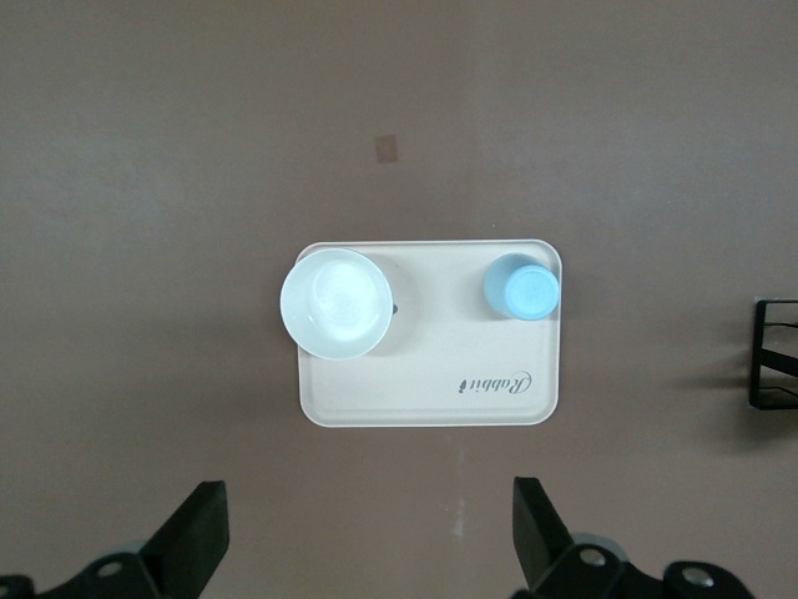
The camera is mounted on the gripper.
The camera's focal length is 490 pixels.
The white bowl at pixel x=337, y=300 is approximately 118 millimeters in width.
